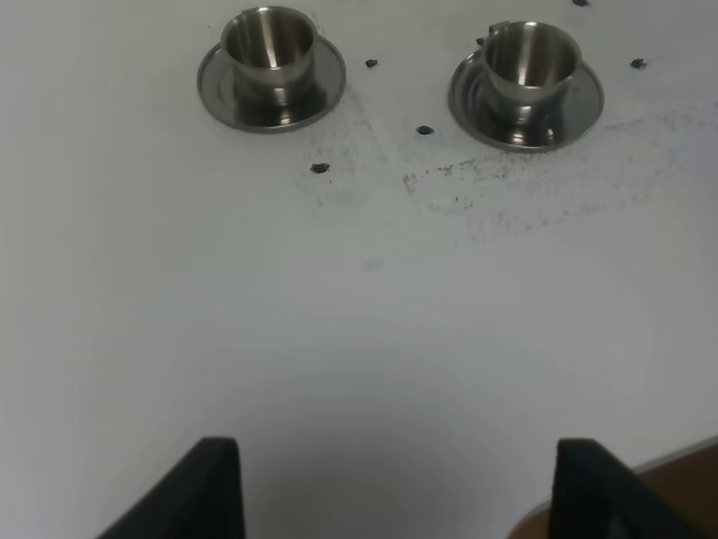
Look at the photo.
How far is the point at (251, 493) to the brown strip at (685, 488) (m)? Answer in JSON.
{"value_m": 0.275}
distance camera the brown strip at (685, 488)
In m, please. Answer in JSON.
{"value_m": 0.326}
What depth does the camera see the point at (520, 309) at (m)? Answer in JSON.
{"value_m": 0.377}
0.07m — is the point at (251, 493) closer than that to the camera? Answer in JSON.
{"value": false}
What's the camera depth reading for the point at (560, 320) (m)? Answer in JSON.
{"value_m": 0.373}
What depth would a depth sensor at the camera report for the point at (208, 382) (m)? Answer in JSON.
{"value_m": 0.358}
